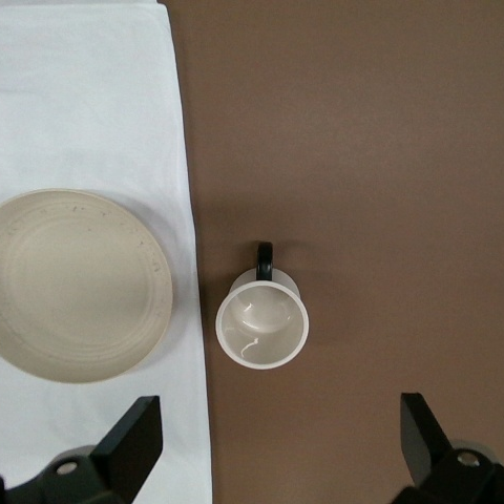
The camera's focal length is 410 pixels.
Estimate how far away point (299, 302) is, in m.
0.421
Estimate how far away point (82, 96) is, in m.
0.438
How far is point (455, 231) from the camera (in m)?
0.494
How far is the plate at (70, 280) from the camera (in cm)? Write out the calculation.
Physical size ~ 22.1 cm
Edges: (71, 190), (71, 381)
Size in the image = 381 - 190 = 191 px
Depth = focal length * physical size / size in the image = 410 * 22.1 / 191 = 47.4 cm
